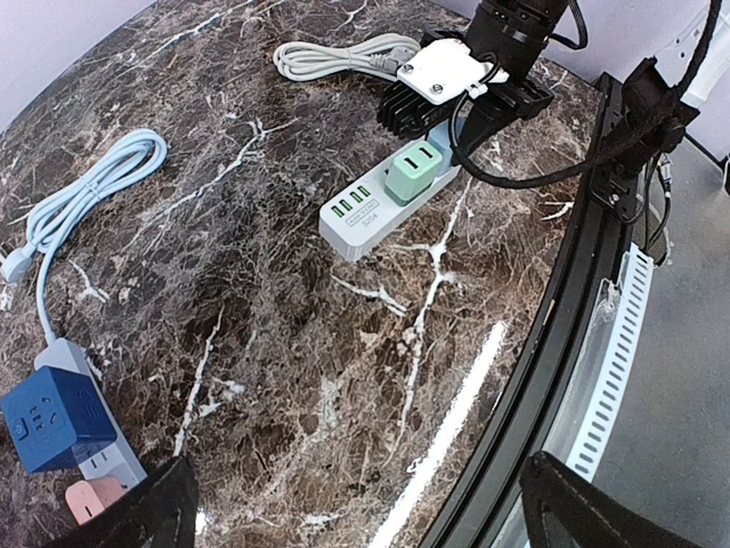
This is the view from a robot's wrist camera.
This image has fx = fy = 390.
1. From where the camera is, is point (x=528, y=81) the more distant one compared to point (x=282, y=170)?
No
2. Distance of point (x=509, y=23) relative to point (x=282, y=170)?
Approx. 24.8 centimeters
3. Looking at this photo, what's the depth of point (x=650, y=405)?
Approx. 31.0 centimeters
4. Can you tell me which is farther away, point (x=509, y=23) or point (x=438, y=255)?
Point (x=438, y=255)
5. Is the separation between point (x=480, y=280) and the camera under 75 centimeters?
Yes
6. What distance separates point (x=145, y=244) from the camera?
Approx. 33.4 centimeters
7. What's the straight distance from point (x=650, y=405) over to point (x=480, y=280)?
Approx. 23.5 centimeters
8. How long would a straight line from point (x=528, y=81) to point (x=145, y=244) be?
Approx. 36.4 centimeters
